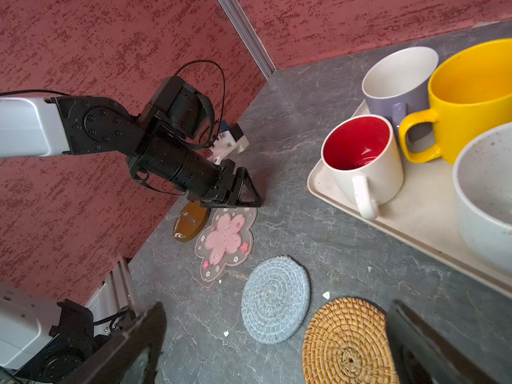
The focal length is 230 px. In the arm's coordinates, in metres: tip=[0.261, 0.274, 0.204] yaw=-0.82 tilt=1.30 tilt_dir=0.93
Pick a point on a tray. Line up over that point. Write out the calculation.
Tray: at (416, 217)
Spot straight below the gripper: (383, 374)
Gap right in the picture ≈ 0.083 m
Gap up in the picture ≈ 0.130 m
Picture right, in the arm's axes = (cos(yaw), sin(yaw)) = (cos(-0.82), sin(-0.82)) = (0.682, -0.731)
Picture up, in the arm's axes = (-sin(yaw), cos(yaw)) = (0.731, 0.682)
Move = gap right · picture right + gap up · picture up = 0.083 · (0.682, -0.731) + 0.130 · (0.731, 0.682) = (0.152, 0.028) m
Target = tip + move = (0.261, 0.274) + (0.152, 0.028) = (0.413, 0.302) m
Length of the move = √(0.152² + 0.028²) = 0.155 m
Lined up to begin with (within 0.02 m)? 0.155 ≥ 0.02, so no
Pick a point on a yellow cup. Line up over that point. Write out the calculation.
Yellow cup: at (488, 85)
Spot straight below the gripper: (383, 374)
Gap right in the picture ≈ 0.197 m
Gap up in the picture ≈ 0.210 m
Picture right, in the arm's axes = (cos(yaw), sin(yaw)) = (cos(-0.82), sin(-0.82)) = (0.682, -0.731)
Picture up, in the arm's axes = (-sin(yaw), cos(yaw)) = (0.731, 0.682)
Move = gap right · picture right + gap up · picture up = 0.197 · (0.682, -0.731) + 0.210 · (0.731, 0.682) = (0.288, -0.001) m
Target = tip + move = (0.261, 0.274) + (0.288, -0.001) = (0.549, 0.273) m
Length of the move = √(0.288² + (-0.001)²) = 0.288 m
Lined up to begin with (within 0.02 m)? 0.288 ≥ 0.02, so no
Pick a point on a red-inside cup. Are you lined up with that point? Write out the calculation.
Red-inside cup: at (358, 140)
Spot straight below the gripper: (383, 374)
Gap right in the picture ≈ 0.059 m, after correcting for the viewing angle (in raw pixels, the point is left of the landing spot)
Gap up in the picture ≈ 0.226 m
Picture right, in the arm's axes = (cos(yaw), sin(yaw)) = (cos(-0.82), sin(-0.82)) = (0.682, -0.731)
Picture up, in the arm's axes = (-sin(yaw), cos(yaw)) = (0.731, 0.682)
Move = gap right · picture right + gap up · picture up = 0.059 · (0.682, -0.731) + 0.226 · (0.731, 0.682) = (0.205, 0.111) m
Target = tip + move = (0.261, 0.274) + (0.205, 0.111) = (0.466, 0.385) m
Length of the move = √(0.205² + 0.111²) = 0.233 m
Lined up (within 0.02 m)? 0.233 ≥ 0.02, so no
